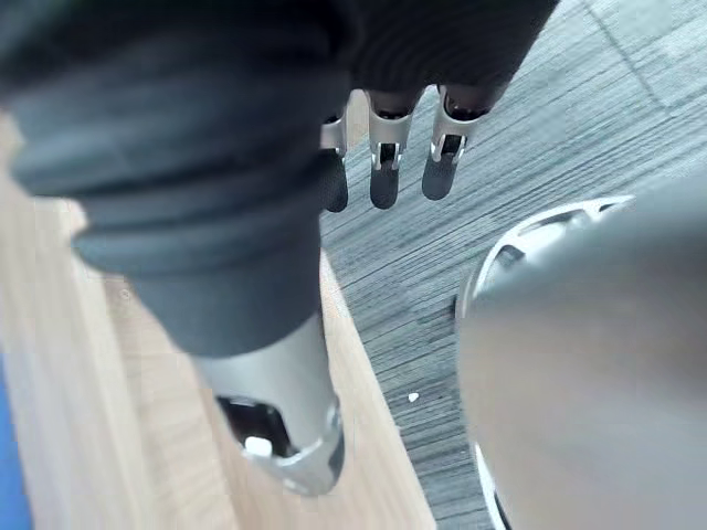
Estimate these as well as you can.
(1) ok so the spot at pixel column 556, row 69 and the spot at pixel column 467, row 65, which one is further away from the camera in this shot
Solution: The spot at pixel column 556, row 69
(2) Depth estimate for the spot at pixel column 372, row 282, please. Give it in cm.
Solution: 64.4 centimeters
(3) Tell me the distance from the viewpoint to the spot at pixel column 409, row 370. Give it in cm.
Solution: 60.6 centimeters
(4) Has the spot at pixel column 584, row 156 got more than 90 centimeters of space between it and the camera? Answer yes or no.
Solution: No
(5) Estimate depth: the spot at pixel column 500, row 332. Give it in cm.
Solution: 9.9 centimeters
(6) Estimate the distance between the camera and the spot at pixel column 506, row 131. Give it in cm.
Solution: 56.2 centimeters
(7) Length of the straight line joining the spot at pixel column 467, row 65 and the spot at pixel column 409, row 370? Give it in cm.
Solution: 58.3 centimeters
